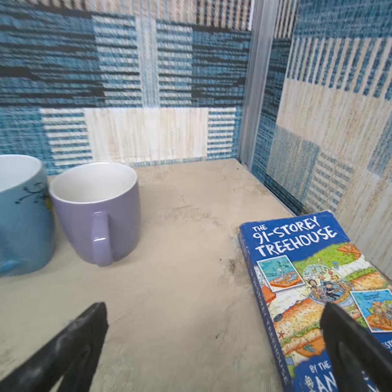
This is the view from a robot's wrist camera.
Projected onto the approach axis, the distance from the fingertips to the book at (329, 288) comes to 0.09 metres.
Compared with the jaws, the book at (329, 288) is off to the right.
